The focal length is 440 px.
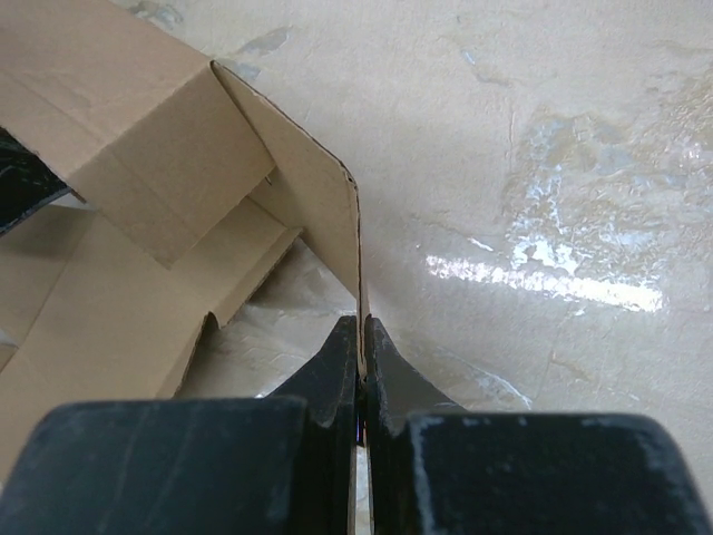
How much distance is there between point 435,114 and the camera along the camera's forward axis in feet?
0.743

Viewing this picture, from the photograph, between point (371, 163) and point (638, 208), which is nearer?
point (638, 208)

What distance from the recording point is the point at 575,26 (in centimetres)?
21.6

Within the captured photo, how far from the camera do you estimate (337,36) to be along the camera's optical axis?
0.245 metres

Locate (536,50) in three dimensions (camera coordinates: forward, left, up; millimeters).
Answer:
(219, -86, 113)

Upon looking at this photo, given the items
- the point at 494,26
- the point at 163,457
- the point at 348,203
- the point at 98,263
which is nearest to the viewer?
the point at 163,457

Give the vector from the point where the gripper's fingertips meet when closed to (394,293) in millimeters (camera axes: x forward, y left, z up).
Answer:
(70, -16, 8)

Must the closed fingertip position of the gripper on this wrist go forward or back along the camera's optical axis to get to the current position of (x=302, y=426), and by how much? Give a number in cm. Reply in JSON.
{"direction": "back", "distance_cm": 11.2}

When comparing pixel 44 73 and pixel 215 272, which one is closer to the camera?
pixel 44 73

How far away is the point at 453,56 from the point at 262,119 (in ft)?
0.427

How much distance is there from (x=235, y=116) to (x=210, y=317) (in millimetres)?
123

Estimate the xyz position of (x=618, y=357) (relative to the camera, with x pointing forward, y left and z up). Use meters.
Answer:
(0.193, -0.113, -0.037)

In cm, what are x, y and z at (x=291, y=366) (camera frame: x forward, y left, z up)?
(22.6, 3.8, -4.7)

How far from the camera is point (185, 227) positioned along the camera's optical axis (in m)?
0.156

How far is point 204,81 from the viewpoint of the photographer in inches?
5.50

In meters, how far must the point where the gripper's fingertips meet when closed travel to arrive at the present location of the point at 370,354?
0.042

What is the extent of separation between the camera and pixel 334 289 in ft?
0.743

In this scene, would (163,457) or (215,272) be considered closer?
(163,457)

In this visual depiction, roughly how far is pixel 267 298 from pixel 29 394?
144 millimetres

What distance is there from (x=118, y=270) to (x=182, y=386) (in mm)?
77

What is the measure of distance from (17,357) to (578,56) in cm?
34.1

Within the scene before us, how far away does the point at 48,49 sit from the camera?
0.500ft

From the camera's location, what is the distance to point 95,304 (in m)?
0.249

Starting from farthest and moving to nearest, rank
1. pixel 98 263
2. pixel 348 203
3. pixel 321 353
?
1. pixel 98 263
2. pixel 348 203
3. pixel 321 353

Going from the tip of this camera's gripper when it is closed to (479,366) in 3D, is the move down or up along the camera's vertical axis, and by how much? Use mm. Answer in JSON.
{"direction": "down", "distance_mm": 25}

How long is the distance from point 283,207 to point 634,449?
0.628 feet

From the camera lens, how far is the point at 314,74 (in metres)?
0.245
